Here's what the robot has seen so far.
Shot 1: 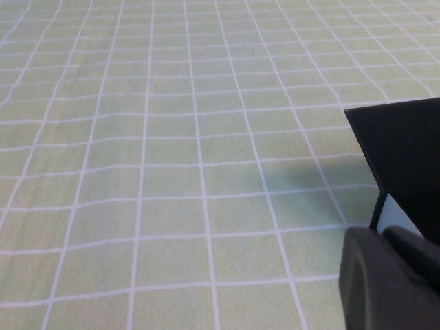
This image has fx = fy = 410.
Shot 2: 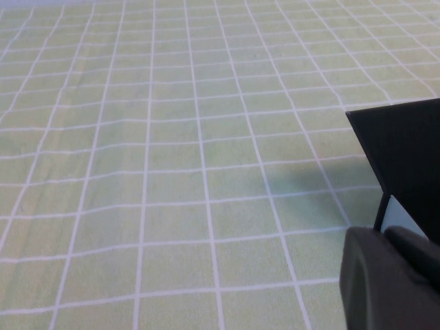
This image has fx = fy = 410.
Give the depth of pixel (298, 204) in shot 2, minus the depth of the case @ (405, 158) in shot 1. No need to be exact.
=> 2 in
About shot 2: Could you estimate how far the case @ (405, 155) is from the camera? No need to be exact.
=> 11 in
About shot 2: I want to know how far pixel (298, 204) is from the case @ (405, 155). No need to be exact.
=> 3 in
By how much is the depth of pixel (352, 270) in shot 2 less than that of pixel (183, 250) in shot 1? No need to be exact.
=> 7 in
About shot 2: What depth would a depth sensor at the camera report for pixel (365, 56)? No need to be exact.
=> 20 in
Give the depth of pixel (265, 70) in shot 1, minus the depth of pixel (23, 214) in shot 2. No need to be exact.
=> 6 in
